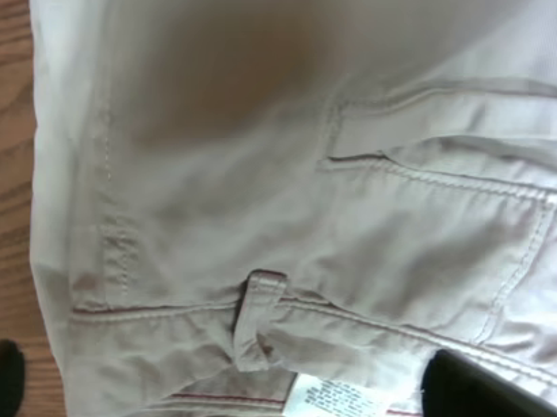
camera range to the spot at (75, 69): 140 mm
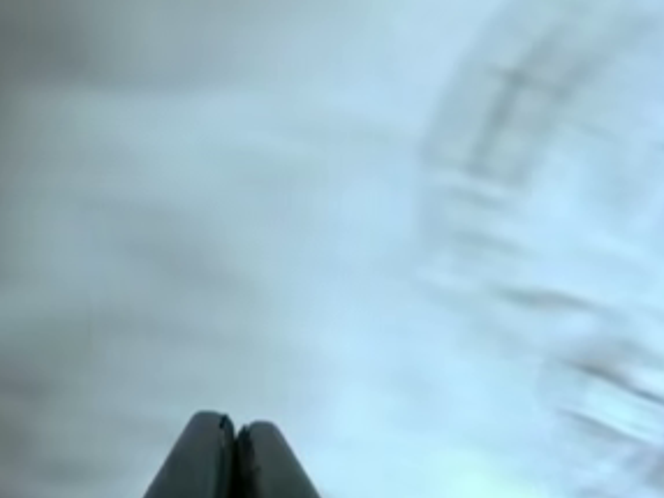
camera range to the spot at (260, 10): 205 mm
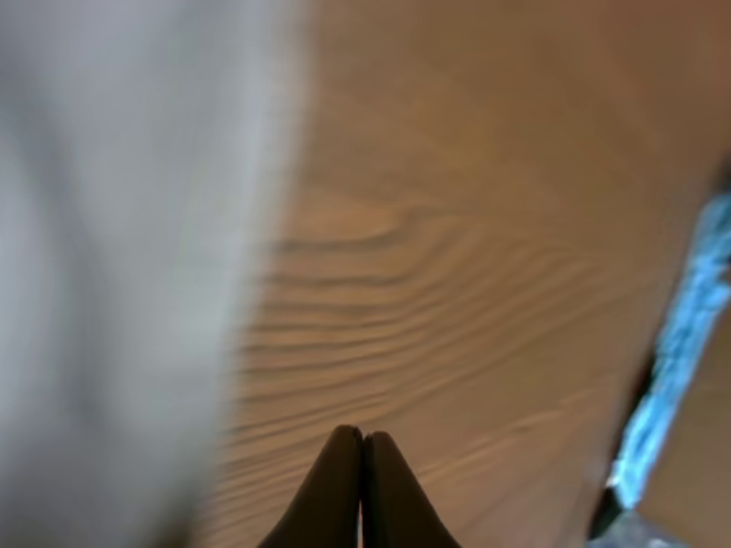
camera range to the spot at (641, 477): 840 mm
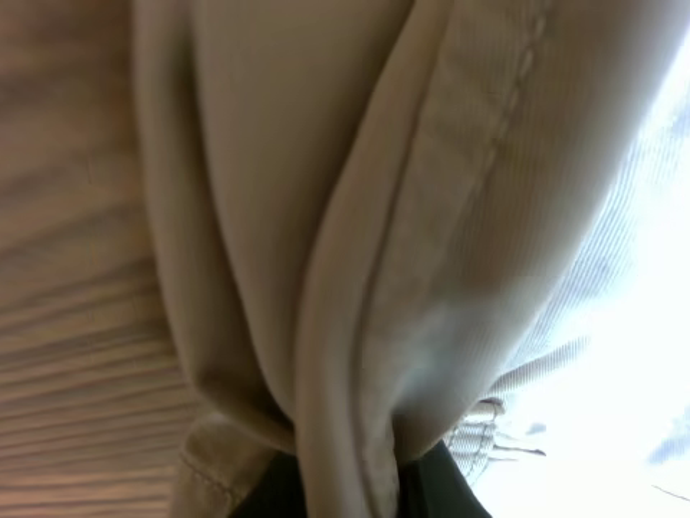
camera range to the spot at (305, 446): 72 mm
